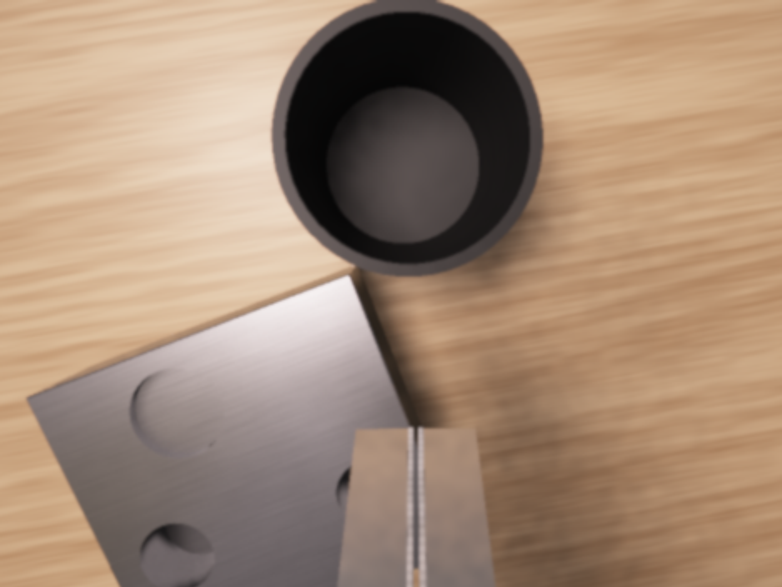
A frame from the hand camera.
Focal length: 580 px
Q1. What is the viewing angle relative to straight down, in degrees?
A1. 7°.

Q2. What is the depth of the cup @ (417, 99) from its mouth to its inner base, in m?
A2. 0.071 m.

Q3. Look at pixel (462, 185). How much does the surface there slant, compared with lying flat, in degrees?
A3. 0°.

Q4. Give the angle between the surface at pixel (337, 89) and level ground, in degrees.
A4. 87°.

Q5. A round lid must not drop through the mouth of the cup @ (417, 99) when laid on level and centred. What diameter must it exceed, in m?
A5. 0.065 m.

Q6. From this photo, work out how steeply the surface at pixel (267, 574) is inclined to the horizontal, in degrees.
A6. 0°.

